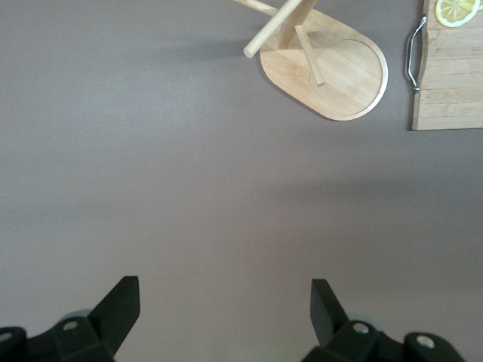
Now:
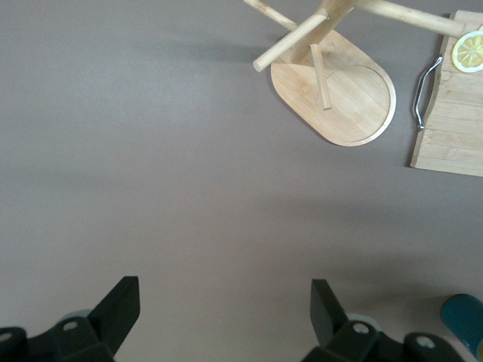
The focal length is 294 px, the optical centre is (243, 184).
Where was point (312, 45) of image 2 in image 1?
[297, 27]
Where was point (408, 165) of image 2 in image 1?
[410, 128]
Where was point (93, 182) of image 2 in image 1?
[109, 196]
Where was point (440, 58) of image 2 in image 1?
[424, 18]
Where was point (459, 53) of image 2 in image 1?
[443, 9]
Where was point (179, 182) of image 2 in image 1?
[191, 182]
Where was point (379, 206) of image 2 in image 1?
[388, 173]
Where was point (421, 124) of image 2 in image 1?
[416, 86]
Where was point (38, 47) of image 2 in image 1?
[38, 77]
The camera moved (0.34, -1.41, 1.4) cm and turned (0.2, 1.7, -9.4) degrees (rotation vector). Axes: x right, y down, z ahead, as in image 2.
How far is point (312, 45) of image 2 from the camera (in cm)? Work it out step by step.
Same point in image 1: (297, 27)
Lens distortion: small
Corrected for the turn = (297, 27) rotated by (-0.2, -1.7, 9.4) degrees = (313, 39)
Parallax in y = 39 - 45 = -6 px, too small to triangulate
Depth ~ 33.5 cm
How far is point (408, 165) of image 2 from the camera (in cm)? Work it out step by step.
Same point in image 1: (410, 128)
Lens distortion: small
Corrected for the turn = (410, 128) rotated by (-0.2, -1.7, 9.4) degrees = (405, 157)
Parallax in y = 157 - 165 = -8 px, too small to triangulate
Depth ~ 49.9 cm
